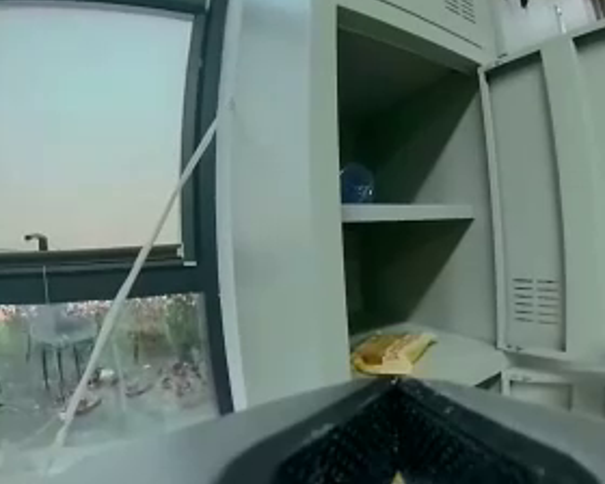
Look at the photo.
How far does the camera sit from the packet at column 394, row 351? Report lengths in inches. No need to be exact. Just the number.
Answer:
15
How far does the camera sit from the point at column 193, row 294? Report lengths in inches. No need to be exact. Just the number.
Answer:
38
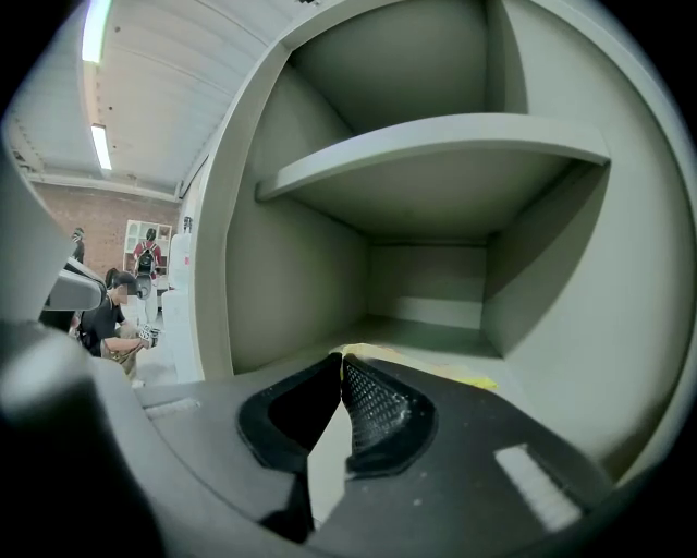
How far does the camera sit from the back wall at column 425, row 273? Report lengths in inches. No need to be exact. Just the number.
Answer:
15
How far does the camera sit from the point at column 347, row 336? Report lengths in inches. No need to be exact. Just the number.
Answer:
12
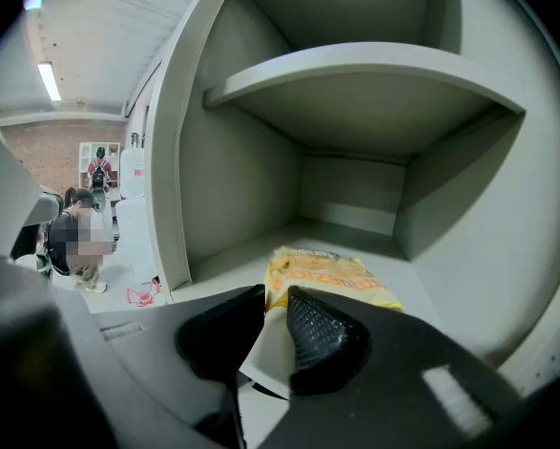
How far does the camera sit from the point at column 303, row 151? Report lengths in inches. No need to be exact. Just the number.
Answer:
16
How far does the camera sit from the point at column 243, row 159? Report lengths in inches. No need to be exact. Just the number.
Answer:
8
